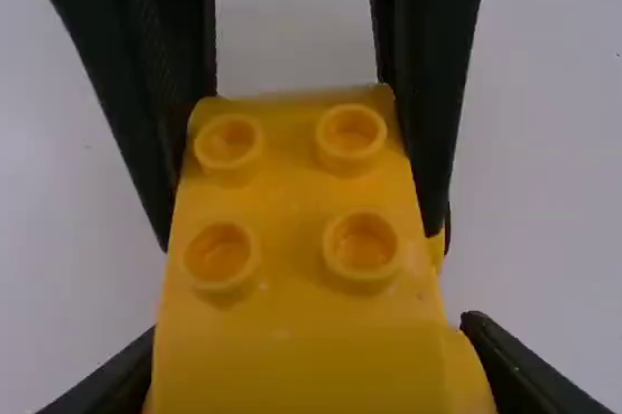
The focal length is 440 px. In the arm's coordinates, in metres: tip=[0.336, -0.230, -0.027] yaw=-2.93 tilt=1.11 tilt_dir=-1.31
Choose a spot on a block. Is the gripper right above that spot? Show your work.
Block: pixel (290, 208)
Spot straight below the gripper: (324, 337)
Offset right in the image ≈ -0.001 m
Offset up in the image ≈ 0.006 m
Image right, in the arm's axes = (cos(yaw), sin(yaw)) = (cos(-2.93), sin(-2.93)) = (-0.978, -0.210)
Image up, in the arm's axes = (-sin(yaw), cos(yaw)) = (0.210, -0.978)
Move = offset right · image right + offset up · image up = -0.001 · (-0.978, -0.210) + 0.006 · (0.210, -0.978) = (0.002, -0.006) m
Goal = tip + move = (0.336, -0.230) + (0.002, -0.006) = (0.338, -0.236) m
Distance to move = √(0.002² + (-0.006)²) = 0.006 m
Lined up (within 0.02 m)? 0.006 < 0.02, so yes
